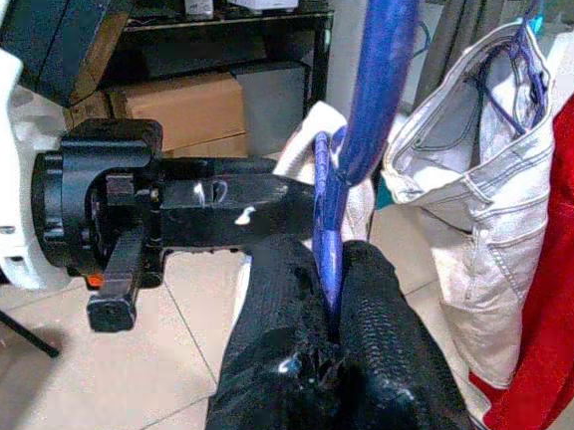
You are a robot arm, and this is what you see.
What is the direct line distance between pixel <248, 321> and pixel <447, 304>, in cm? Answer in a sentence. I get 63.4 centimetres.
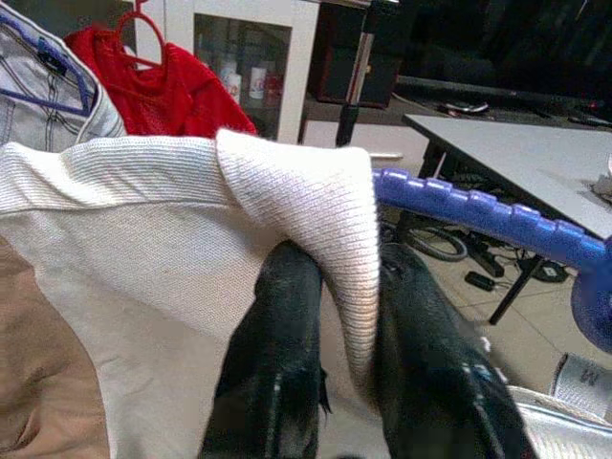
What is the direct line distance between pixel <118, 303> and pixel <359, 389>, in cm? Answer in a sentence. I get 9.2 centimetres.
